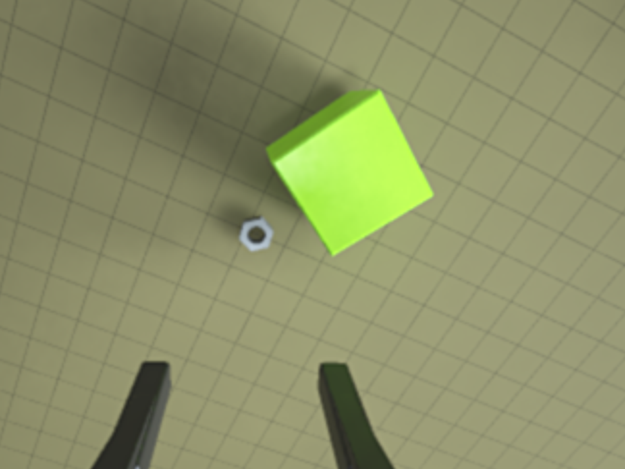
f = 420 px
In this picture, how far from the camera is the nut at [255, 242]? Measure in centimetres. approximately 22.4 cm
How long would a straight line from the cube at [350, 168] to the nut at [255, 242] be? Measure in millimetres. approximately 74 mm
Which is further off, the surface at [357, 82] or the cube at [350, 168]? the surface at [357, 82]
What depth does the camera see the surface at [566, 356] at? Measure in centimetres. approximately 28.5 cm
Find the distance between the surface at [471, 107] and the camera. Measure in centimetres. approximately 22.6 cm
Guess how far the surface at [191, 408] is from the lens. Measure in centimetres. approximately 25.7 cm
